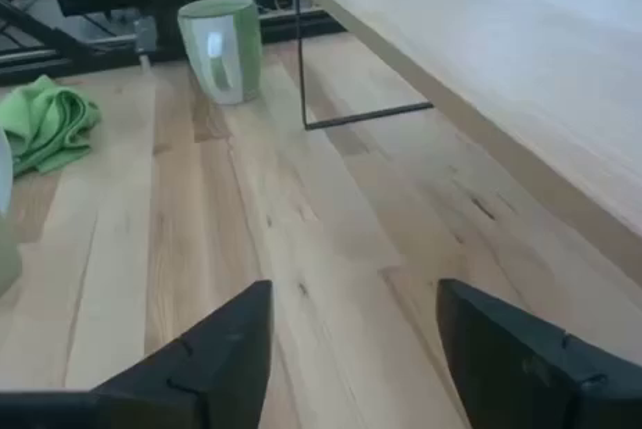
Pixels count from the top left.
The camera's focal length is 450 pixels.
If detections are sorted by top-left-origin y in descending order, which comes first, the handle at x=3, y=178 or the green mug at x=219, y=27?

The handle

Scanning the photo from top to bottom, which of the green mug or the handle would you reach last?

The handle

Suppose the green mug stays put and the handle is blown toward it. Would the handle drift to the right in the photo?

Yes

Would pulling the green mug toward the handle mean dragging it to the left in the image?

Yes

